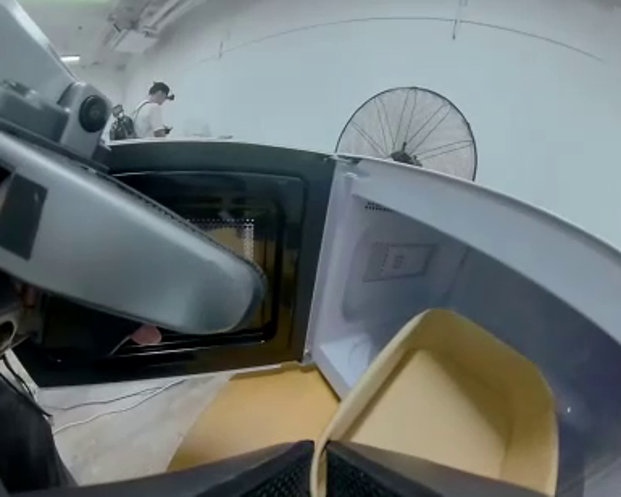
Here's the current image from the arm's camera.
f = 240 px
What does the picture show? Your gripper is holding a tan tray at an open microwave, with a robot arm on the left and a person and a large fan in the background.
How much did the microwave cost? I can't tell from the photo.
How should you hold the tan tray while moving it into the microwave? Grip its rim firmly and keep it level.
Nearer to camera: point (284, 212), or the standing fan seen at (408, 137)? point (284, 212)
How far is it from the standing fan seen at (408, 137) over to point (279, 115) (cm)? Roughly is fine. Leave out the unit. 135
